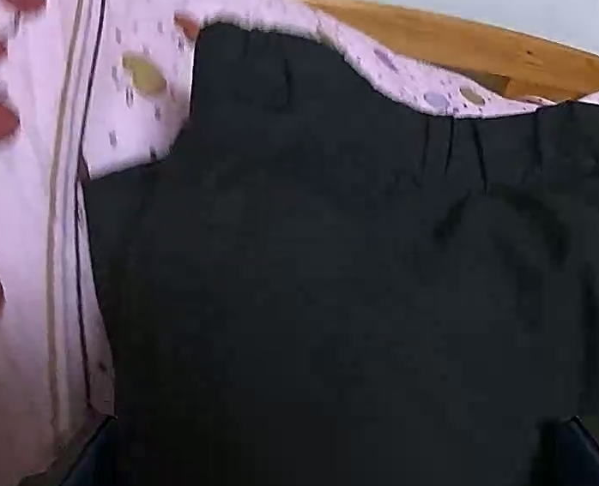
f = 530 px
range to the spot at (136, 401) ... 10.8 centimeters
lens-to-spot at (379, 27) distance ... 49.1 centimeters
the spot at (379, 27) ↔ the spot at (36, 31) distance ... 41.1 centimeters
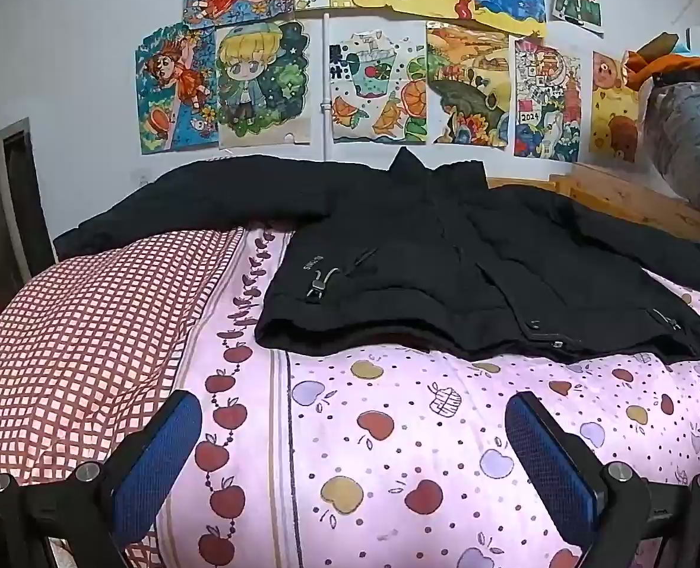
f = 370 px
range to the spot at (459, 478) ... 16.2 centimeters
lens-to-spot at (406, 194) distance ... 70.8 centimeters
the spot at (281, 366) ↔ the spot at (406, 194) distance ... 55.6 centimeters
